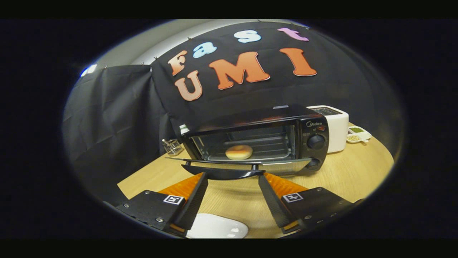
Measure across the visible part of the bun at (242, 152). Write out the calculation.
True span ≈ 7.7 cm
Opposite edges: (225, 152), (252, 152)
Span in the image = 252 - 225 = 27 px
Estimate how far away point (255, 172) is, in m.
0.134
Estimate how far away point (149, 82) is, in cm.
91.7
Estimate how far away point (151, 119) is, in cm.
101.2
